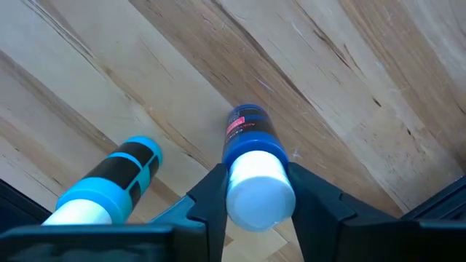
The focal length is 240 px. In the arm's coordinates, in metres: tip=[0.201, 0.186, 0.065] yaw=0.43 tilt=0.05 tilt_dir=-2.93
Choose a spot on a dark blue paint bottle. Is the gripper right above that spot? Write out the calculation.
Dark blue paint bottle: at (247, 135)
Where the gripper would land: (260, 171)
Offset right in the image: about -0.006 m
Offset up in the image: about 0.015 m
Image right, in the arm's axes = (cos(yaw), sin(yaw)) = (cos(0.43), sin(0.43)) = (0.909, 0.417)
Image up, in the arm's axes = (-sin(yaw), cos(yaw)) = (-0.417, 0.909)
Move = offset right * image right + offset up * image up = -0.006 * (0.909, 0.417) + 0.015 * (-0.417, 0.909) = (-0.012, 0.011) m
Goal = tip + move = (0.201, 0.186) + (-0.012, 0.011) = (0.189, 0.197) m
Length of the move = sqrt((-0.012)^2 + 0.011^2) = 0.016 m
Lined up (within 0.02 m)? 0.016 < 0.02, so yes
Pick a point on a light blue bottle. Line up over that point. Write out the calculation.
Light blue bottle: at (119, 178)
Where the gripper would land: (260, 171)
Offset right in the image: about -0.077 m
Offset up in the image: about -0.014 m
Image right, in the arm's axes = (cos(yaw), sin(yaw)) = (cos(0.43), sin(0.43)) = (0.909, 0.417)
Image up, in the arm's axes = (-sin(yaw), cos(yaw)) = (-0.417, 0.909)
Move = offset right * image right + offset up * image up = -0.077 * (0.909, 0.417) + (-0.014) * (-0.417, 0.909) = (-0.064, -0.045) m
Goal = tip + move = (0.201, 0.186) + (-0.064, -0.045) = (0.137, 0.141) m
Length of the move = sqrt((-0.064)^2 + (-0.045)^2) = 0.078 m
Lined up before the move (within 0.02 m)? 0.078 >= 0.02, so no
